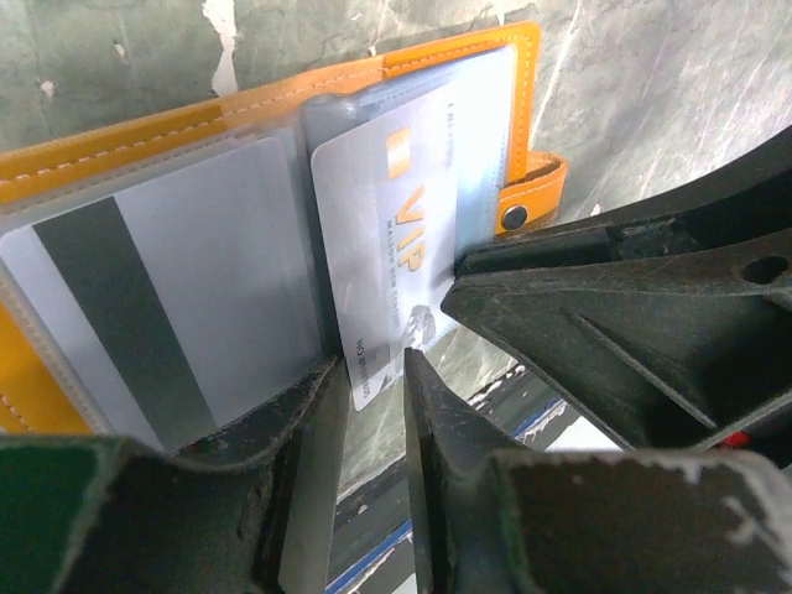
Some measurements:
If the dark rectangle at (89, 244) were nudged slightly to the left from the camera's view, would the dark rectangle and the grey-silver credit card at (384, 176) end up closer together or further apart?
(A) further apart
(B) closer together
(A)
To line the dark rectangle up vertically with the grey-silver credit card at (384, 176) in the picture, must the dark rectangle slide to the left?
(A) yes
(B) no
(B)
